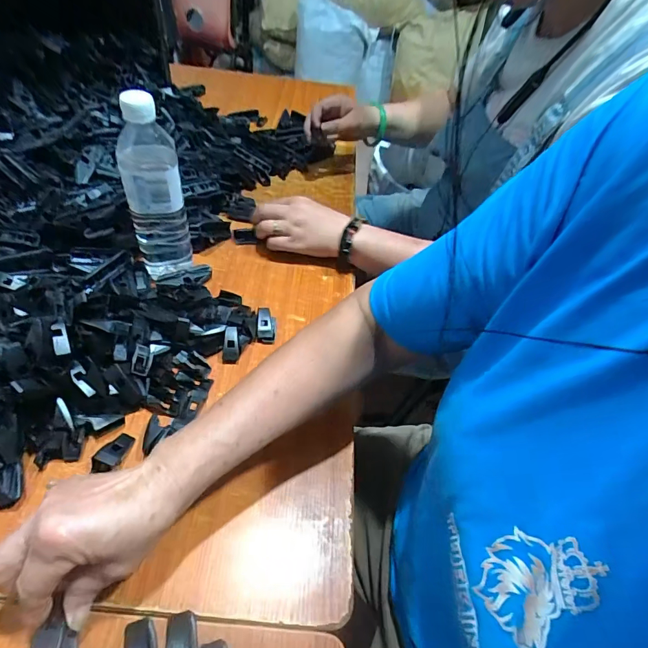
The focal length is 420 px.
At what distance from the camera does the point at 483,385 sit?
0.276 meters

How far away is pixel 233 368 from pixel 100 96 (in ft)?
1.894

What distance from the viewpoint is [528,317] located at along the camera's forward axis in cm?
25.2

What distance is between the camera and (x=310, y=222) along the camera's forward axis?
1.970 ft

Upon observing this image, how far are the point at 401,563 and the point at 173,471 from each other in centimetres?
23.5

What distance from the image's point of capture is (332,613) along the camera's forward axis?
1.009ft

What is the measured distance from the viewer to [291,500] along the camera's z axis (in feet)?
1.210

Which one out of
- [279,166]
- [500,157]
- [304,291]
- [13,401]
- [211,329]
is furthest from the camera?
[279,166]

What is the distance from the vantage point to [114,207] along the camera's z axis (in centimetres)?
53.9

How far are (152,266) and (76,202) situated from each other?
4.90 inches

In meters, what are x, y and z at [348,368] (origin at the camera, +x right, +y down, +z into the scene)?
(0.021, 0.039, 0.358)

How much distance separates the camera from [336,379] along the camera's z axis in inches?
13.98

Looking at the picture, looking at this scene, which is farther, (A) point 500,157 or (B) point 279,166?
(B) point 279,166

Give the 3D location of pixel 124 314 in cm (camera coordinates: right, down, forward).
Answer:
(-22.4, -0.9, 46.6)

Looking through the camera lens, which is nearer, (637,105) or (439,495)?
(637,105)

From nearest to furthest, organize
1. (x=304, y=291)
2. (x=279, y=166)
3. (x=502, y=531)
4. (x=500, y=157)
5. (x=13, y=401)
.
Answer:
(x=502, y=531)
(x=13, y=401)
(x=304, y=291)
(x=500, y=157)
(x=279, y=166)

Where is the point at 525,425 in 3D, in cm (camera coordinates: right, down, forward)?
(11.5, 5.9, 23.8)

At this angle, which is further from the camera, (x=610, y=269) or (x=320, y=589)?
(x=320, y=589)

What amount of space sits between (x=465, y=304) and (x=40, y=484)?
15.36 inches

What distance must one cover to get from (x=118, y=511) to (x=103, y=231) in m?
0.395

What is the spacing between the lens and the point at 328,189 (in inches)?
31.67

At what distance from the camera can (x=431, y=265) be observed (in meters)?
0.314

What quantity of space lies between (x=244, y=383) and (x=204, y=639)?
19.1 cm
